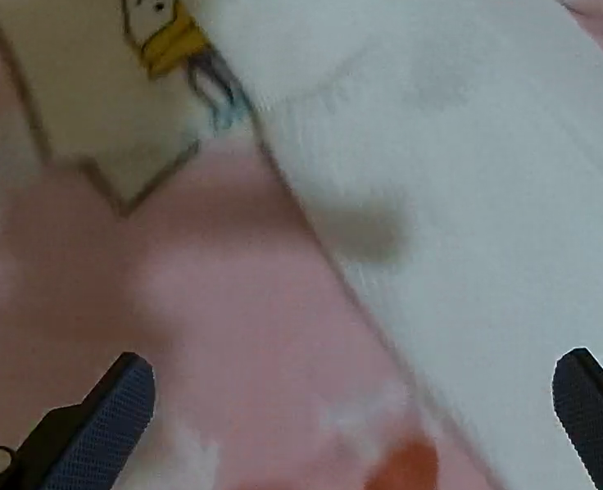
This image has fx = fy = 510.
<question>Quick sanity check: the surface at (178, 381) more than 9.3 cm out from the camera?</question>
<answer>Yes</answer>
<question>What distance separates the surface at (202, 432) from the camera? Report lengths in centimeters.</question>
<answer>20.1</answer>
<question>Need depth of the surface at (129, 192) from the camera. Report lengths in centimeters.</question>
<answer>18.2</answer>
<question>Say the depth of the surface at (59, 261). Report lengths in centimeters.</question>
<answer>18.3</answer>
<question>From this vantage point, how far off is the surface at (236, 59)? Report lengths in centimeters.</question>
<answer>17.1</answer>
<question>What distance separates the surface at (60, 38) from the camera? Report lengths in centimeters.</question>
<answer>16.9</answer>
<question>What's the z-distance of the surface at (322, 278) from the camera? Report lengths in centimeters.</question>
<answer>19.5</answer>
